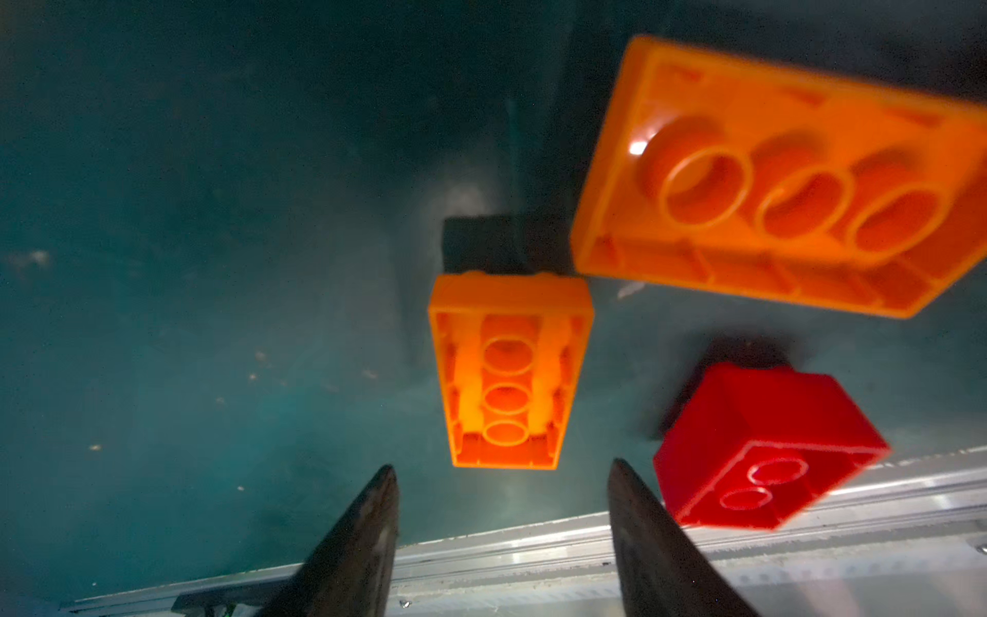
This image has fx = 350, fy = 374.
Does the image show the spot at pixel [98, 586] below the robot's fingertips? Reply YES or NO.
YES
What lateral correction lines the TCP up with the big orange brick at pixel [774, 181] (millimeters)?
44 mm to the right
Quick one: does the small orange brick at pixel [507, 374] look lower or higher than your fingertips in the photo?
higher
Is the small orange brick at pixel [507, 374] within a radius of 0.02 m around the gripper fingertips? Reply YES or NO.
NO
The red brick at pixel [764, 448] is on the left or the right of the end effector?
right
